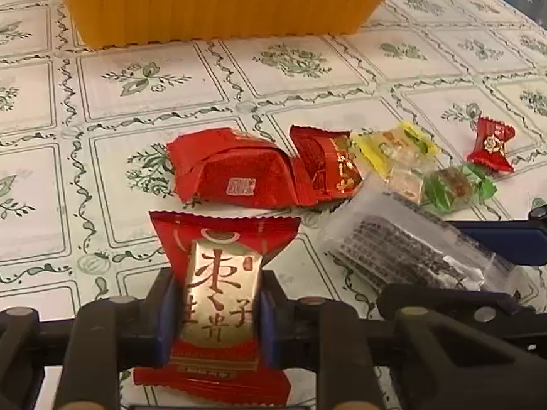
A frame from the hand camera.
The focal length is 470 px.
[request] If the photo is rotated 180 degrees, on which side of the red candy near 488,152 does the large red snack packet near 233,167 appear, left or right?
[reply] right
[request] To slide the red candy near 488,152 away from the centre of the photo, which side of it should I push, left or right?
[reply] left
